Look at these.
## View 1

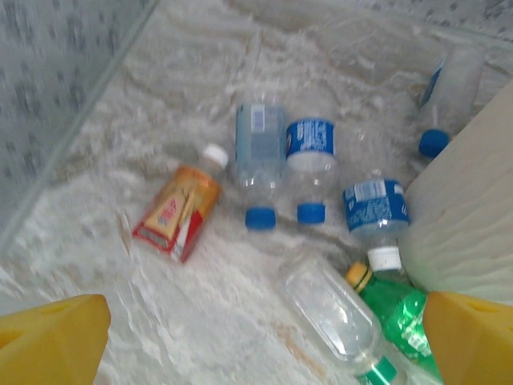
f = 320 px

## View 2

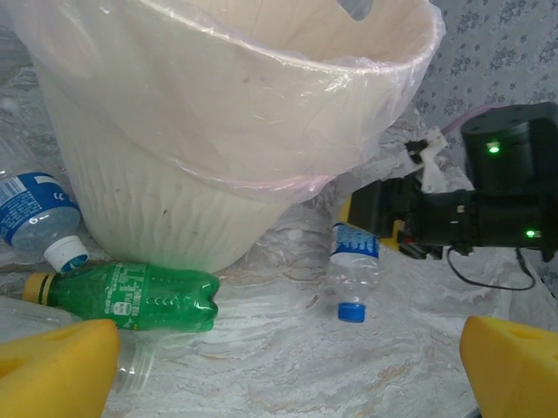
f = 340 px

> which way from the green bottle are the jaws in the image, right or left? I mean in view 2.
right
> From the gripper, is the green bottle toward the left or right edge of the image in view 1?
right
